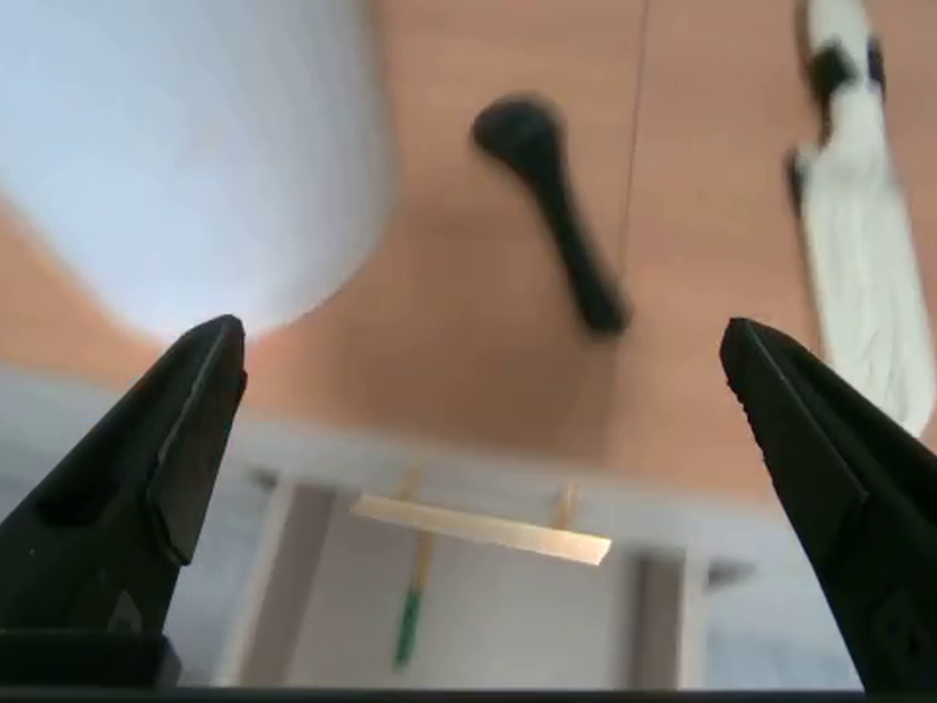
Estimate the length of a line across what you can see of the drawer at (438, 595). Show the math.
True span ≈ 34.3 cm
Opposite edges: (249, 583), (701, 613)
Span in pixels = √((701 - 249)² + (613 - 583)²) = 453 px
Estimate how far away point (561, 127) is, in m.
0.299
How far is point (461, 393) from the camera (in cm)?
26.5
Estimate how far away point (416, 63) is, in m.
0.345
